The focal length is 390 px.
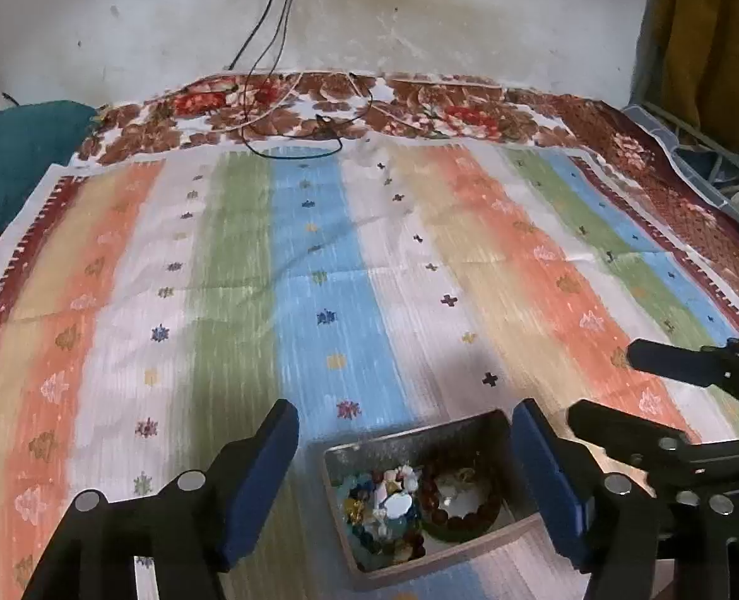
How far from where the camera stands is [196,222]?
0.53 metres

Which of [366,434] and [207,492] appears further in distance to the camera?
[366,434]

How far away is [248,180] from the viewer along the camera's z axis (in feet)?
2.03

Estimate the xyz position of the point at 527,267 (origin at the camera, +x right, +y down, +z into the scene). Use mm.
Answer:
(218, -47, 507)

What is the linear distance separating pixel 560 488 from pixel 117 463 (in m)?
0.34

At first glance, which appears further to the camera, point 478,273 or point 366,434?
point 478,273

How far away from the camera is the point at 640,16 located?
818mm

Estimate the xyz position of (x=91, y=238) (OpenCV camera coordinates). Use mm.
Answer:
(-437, -97, 487)

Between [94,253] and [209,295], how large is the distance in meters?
0.23

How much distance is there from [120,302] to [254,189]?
290 millimetres

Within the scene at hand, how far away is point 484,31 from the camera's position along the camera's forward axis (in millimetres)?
881

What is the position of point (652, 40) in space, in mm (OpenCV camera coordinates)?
(944, -917, 839)

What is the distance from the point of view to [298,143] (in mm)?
740

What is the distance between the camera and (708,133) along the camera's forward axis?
2.636 ft

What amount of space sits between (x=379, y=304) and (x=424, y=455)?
0.19 metres

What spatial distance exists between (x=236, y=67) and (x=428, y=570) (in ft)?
3.59

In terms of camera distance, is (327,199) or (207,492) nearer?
(207,492)

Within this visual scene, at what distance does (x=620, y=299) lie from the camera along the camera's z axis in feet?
1.59

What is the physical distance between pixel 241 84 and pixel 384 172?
0.54m

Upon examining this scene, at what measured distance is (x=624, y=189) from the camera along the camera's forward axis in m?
0.81

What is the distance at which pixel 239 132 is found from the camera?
75.8 cm

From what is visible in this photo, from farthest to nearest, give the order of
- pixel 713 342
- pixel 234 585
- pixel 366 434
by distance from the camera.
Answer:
pixel 713 342 → pixel 366 434 → pixel 234 585

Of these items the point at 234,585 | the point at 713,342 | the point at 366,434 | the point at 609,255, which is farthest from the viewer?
the point at 609,255
